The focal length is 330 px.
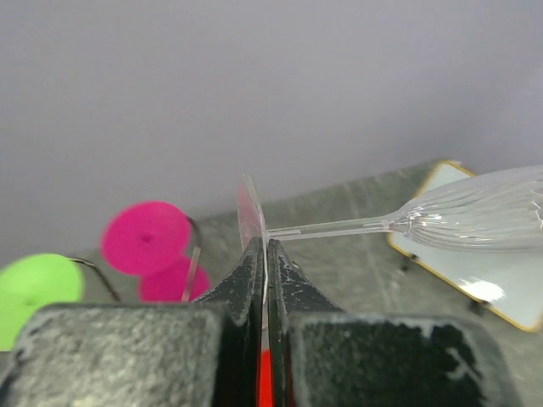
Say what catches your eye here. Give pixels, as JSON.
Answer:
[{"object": "wine glass", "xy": [475, 216]}]

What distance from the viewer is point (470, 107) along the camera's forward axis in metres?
0.759

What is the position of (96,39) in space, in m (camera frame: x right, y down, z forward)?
(-0.201, -0.192, 0.378)

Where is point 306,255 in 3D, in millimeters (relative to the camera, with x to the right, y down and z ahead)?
(74, 102, 680)

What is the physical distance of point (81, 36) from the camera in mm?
371

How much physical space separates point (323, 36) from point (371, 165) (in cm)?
39.4

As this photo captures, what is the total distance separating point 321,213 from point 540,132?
0.508 meters

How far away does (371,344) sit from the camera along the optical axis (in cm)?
3.4

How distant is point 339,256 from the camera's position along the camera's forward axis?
0.685 m

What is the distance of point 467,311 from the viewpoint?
0.632 meters

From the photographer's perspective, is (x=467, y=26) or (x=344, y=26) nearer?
(x=344, y=26)

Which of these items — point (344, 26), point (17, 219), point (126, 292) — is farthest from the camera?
point (126, 292)

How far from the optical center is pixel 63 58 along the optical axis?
0.380 meters

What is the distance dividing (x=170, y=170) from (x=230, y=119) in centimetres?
13.8

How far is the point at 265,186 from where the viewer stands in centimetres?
71.1

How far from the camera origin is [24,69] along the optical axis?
37.3 cm

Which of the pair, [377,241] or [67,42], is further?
[377,241]

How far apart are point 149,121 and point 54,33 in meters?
0.156
